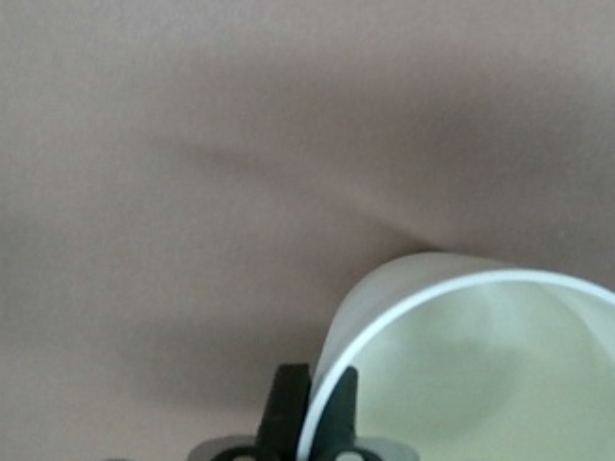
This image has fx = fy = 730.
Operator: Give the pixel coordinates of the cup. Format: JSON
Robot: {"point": [542, 433]}
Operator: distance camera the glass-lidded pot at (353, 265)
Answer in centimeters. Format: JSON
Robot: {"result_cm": null}
